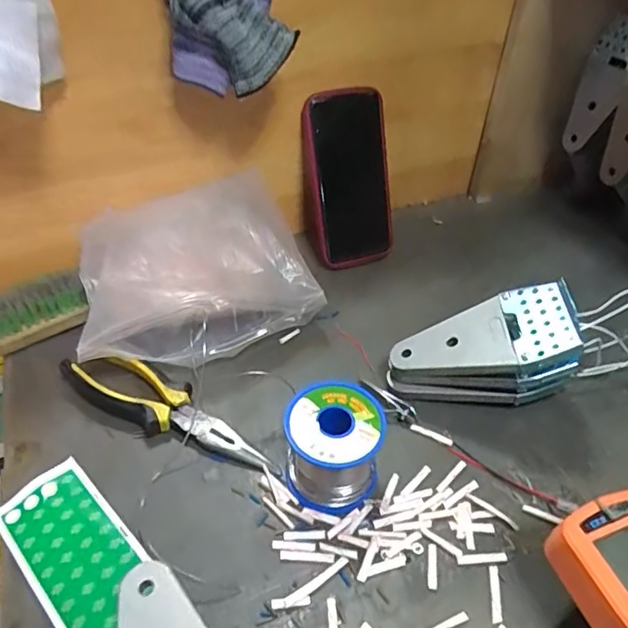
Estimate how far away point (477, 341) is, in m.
0.38
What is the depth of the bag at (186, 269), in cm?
48.0
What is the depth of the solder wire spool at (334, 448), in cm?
36.6
